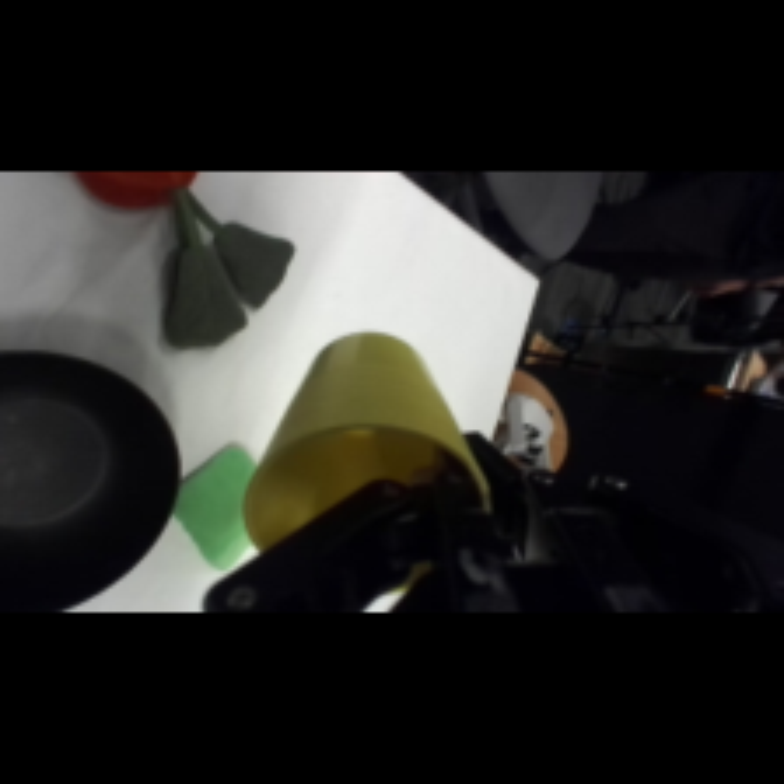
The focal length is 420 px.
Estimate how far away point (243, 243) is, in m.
0.342
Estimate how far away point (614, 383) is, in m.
1.198
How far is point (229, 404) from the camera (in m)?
0.386
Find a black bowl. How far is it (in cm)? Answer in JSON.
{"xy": [71, 460], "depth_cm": 31.4}
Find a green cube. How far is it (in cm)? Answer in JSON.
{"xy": [218, 502], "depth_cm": 36.2}
